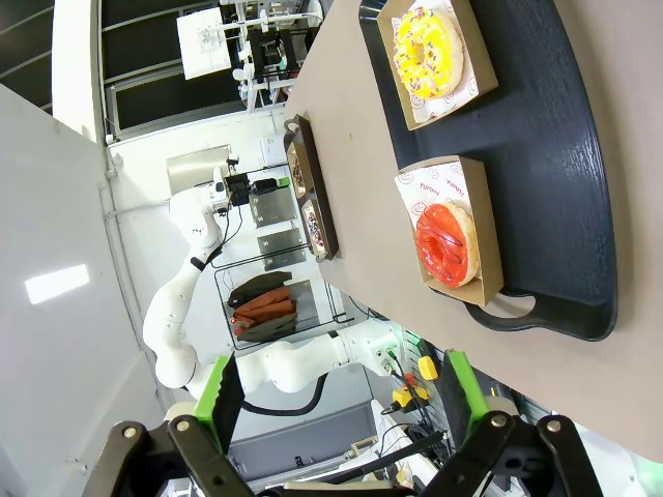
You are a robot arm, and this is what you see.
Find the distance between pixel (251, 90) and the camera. 3.15 m.
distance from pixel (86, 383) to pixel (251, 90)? 2.89 m.
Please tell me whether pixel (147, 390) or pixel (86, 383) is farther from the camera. Pixel (147, 390).
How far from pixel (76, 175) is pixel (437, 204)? 3.86 m.
